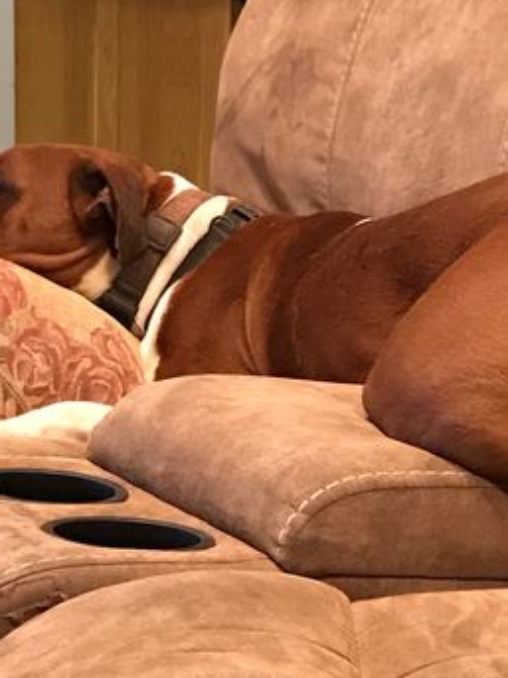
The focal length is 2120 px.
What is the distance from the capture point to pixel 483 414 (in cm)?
209

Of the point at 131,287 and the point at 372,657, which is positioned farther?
the point at 131,287

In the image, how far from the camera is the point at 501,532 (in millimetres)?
2053

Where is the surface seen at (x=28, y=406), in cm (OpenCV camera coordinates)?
(-29, 9, 277)

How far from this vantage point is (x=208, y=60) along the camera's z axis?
627 cm

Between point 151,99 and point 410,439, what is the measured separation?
13.7 feet

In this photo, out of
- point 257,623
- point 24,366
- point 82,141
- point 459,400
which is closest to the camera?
point 257,623

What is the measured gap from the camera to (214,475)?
2.07 m

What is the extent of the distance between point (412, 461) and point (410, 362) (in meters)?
0.20

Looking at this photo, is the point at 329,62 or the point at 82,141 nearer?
the point at 329,62

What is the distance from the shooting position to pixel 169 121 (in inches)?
247

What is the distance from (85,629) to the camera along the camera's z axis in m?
1.69

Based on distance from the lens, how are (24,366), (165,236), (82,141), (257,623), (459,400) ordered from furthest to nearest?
(82,141) > (165,236) > (24,366) > (459,400) > (257,623)

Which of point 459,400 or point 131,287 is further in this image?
point 131,287

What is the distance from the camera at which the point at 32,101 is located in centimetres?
602

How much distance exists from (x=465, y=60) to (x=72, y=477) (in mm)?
983

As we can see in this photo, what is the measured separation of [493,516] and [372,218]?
97 centimetres

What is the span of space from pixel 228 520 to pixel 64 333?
0.90 metres

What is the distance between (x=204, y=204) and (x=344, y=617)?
1474mm

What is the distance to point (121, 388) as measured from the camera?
2869 millimetres

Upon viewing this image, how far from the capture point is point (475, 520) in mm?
2044

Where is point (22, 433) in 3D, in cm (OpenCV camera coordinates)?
(-28, 12, 261)

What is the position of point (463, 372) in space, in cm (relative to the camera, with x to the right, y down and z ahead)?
(21, 3, 216)
